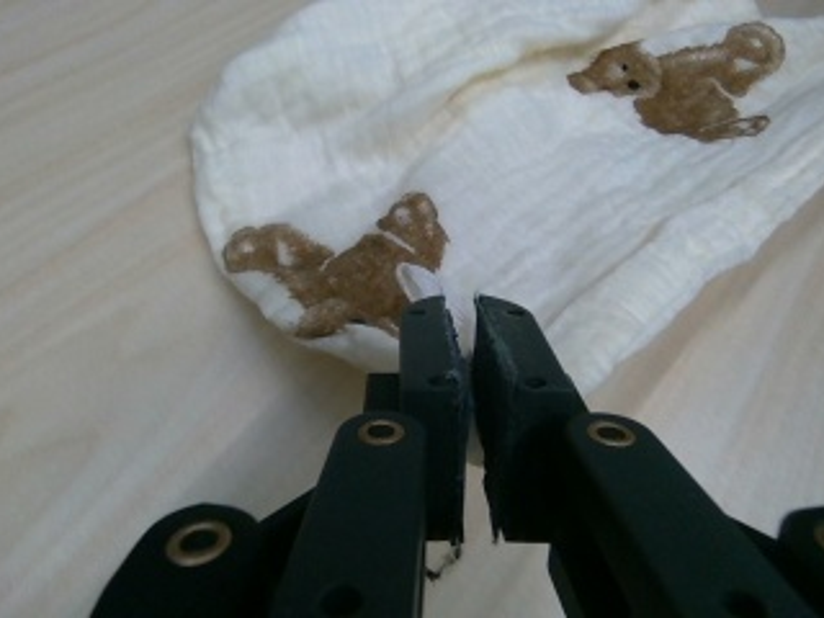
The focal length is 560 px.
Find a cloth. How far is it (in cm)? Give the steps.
Pixel: (549, 155)
Opposite edges: (196, 195), (807, 195)
Apparent size = 807 − 196 = 611 px
Actual size ≈ 19.9 cm
Depth = focal length × actual size / apparent size = 560 × 19.9 / 611 = 18.2 cm
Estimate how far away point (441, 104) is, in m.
0.199
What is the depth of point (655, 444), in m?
0.069
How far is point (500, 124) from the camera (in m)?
0.200
